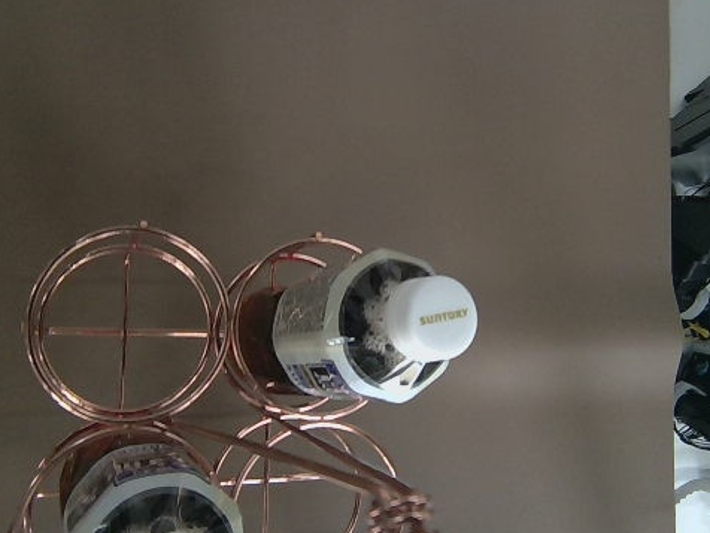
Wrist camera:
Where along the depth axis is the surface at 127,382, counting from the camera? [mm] I'd say 467 millimetres.
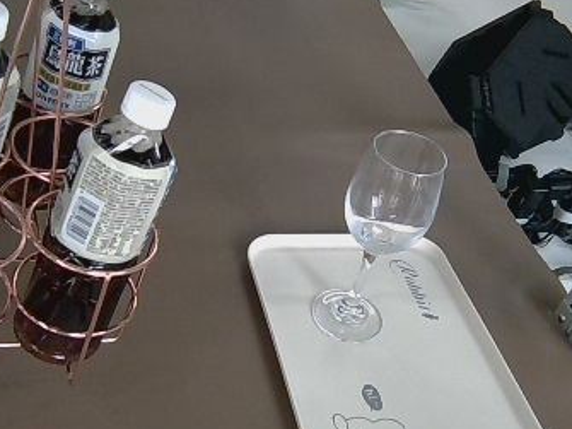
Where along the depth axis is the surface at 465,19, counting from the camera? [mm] I'd say 1671 millimetres.
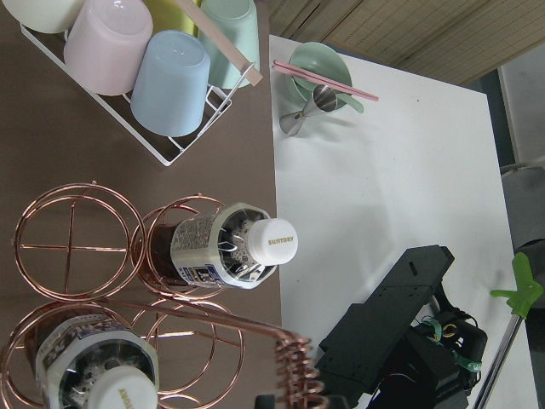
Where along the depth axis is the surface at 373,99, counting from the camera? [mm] I'd say 747 millimetres.
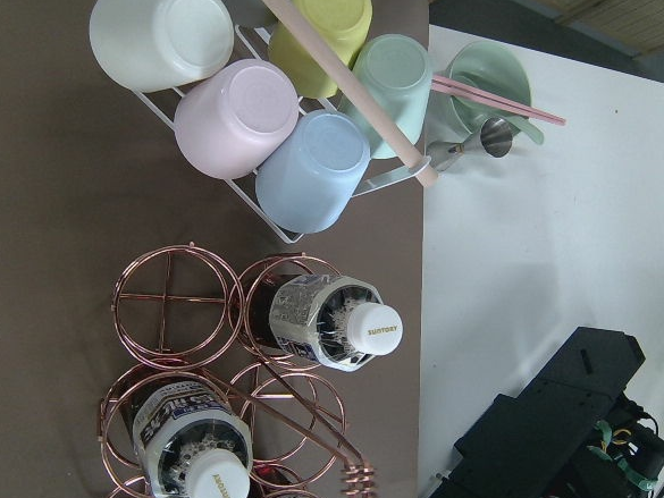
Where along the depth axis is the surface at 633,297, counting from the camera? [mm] I'd say 849 millimetres.
